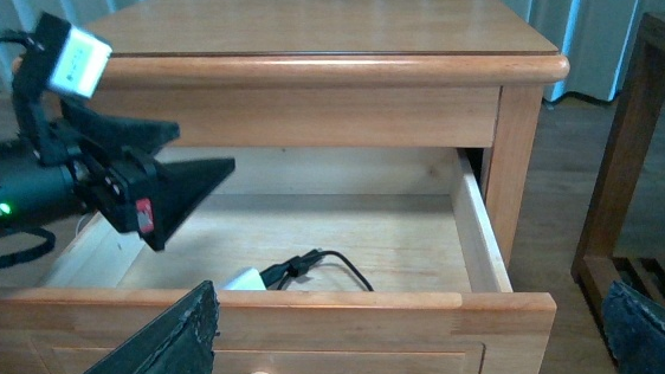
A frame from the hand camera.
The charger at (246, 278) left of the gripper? Yep.
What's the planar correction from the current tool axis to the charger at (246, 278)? 9.8 cm to the left, 17.2 cm down.
